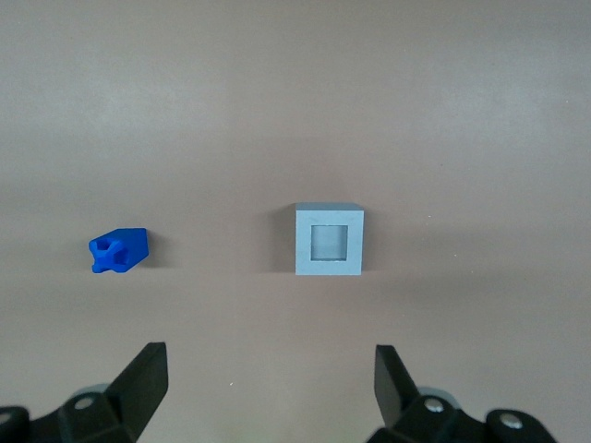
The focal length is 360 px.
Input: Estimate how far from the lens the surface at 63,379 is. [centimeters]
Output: 59.2 cm
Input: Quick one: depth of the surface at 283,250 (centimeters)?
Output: 56.4 cm
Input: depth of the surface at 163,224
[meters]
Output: 0.551 m
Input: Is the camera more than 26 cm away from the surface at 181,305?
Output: Yes
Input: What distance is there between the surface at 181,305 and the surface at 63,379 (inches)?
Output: 9.6 in
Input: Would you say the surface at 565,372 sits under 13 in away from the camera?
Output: No
